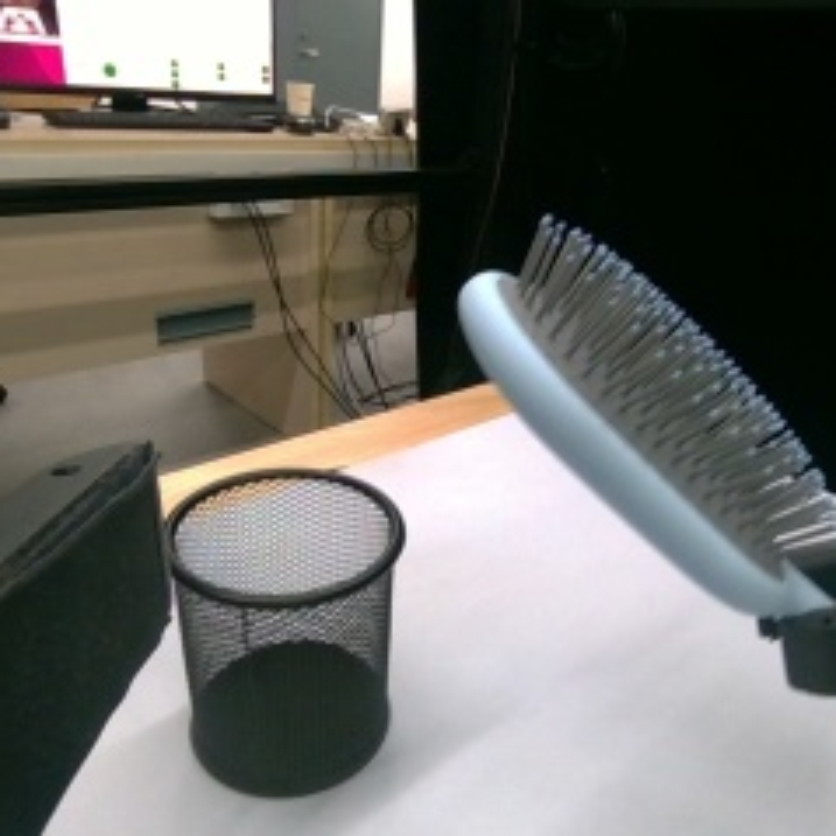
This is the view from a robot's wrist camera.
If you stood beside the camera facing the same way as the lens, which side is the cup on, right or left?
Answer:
left
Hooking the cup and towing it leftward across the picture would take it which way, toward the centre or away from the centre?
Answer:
away from the centre
